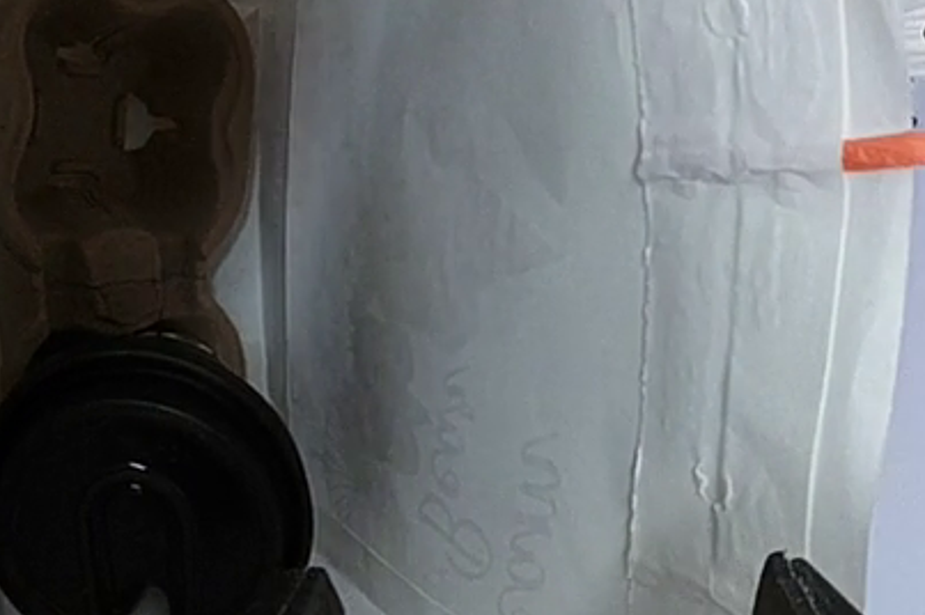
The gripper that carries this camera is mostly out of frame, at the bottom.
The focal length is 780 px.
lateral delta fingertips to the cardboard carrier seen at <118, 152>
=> 6.1 inches to the left
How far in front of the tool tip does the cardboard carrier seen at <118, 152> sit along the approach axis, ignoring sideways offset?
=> 7.3 inches
